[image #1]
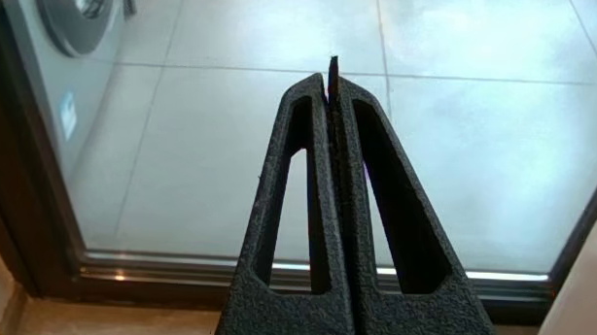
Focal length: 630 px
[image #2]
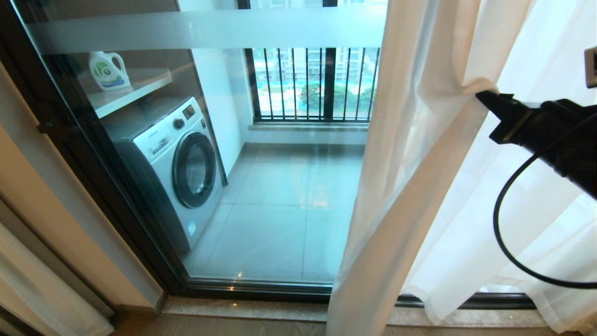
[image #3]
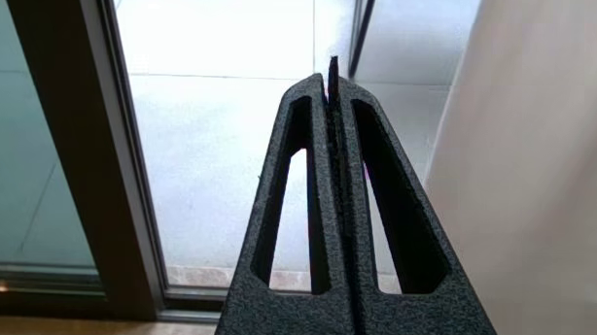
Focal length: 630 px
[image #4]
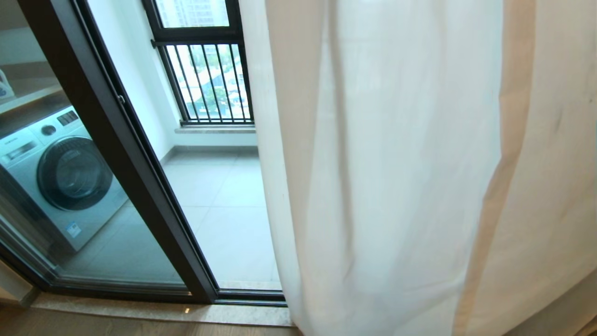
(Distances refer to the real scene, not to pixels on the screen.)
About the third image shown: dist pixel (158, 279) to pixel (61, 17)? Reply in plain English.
Close to 0.615 m.
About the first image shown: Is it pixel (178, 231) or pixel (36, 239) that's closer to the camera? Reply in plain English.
Pixel (36, 239) sits closer.
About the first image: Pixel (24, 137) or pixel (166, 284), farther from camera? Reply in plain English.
Pixel (166, 284), it's more distant.
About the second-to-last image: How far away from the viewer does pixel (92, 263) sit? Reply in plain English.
Close to 1.135 m.
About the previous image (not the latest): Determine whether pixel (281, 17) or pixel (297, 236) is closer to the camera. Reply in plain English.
It looks like pixel (297, 236) is nearer.
